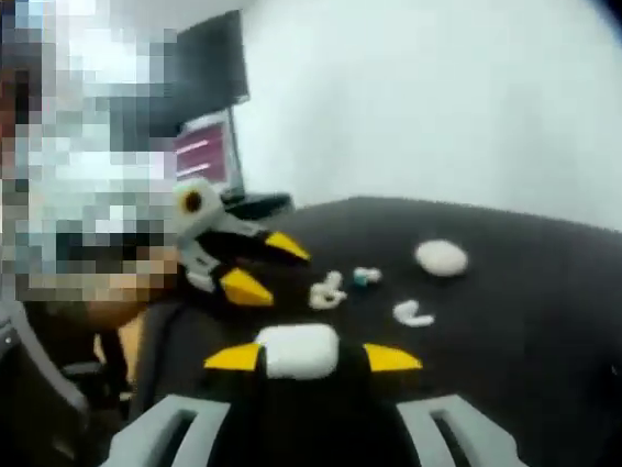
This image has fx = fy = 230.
Along the viewing direction, how far away is the spot at pixel (263, 46), in cm? Tell me briefly.
I'd say 109 cm.

Along the viewing direction, how far away is the spot at pixel (386, 280), in cm? Tell me briefly.
I'd say 24 cm.

Along the viewing direction, how far away is the spot at pixel (154, 354), in cm? Tell me briefly.
I'd say 16 cm.

Along the viewing direction, how far away is the spot at pixel (334, 231), in cm? Tell me briefly.
I'd say 45 cm.

Along the viewing direction, how far away is the spot at pixel (384, 371), in cm? Tell me briefly.
I'd say 8 cm.

Along the viewing direction, how far away is the spot at pixel (388, 75), in cm? Tell me briefly.
I'd say 56 cm.

Estimate how far from the lens the spot at pixel (302, 308) is. [cm] Tell me briefly.
The camera is 22 cm from the spot at pixel (302, 308).

Now find how far the spot at pixel (263, 46) is from the spot at pixel (384, 371). [cm] Tell me briefly.
It comes to 163 cm.

